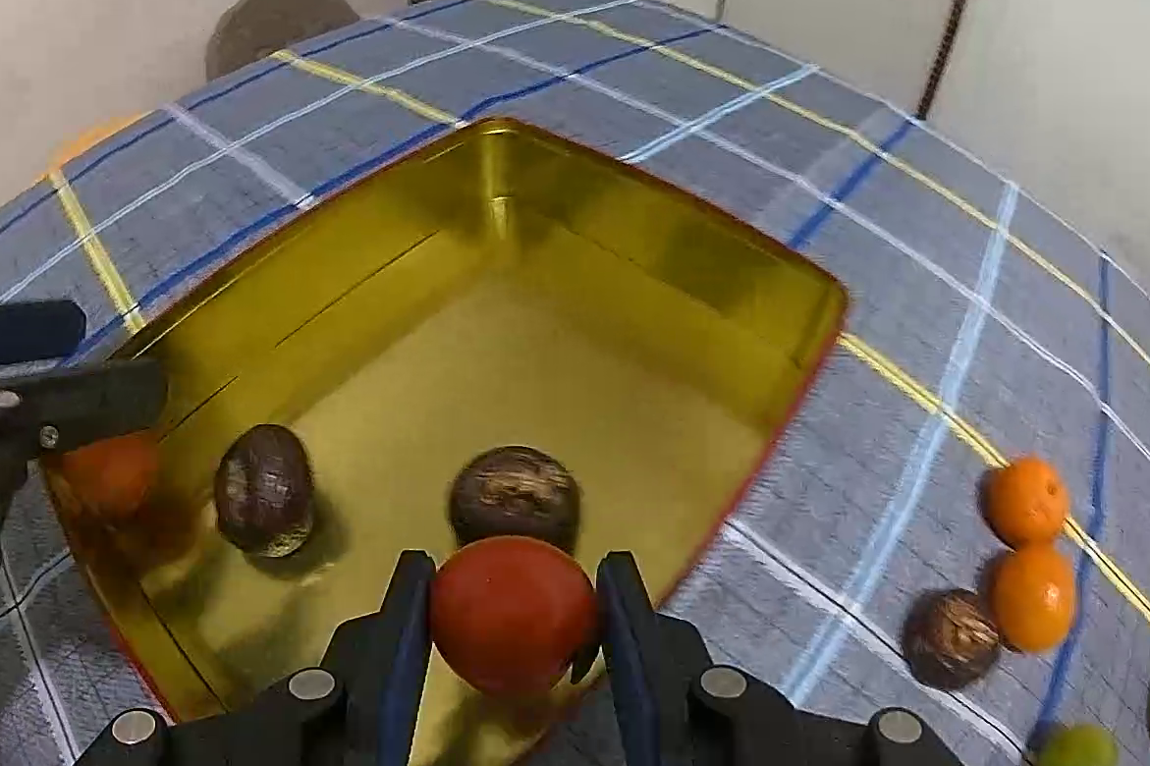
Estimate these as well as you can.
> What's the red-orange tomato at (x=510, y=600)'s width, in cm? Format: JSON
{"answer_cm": 2.9}
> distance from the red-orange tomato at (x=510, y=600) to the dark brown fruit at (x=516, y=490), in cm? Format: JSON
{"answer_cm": 6.8}
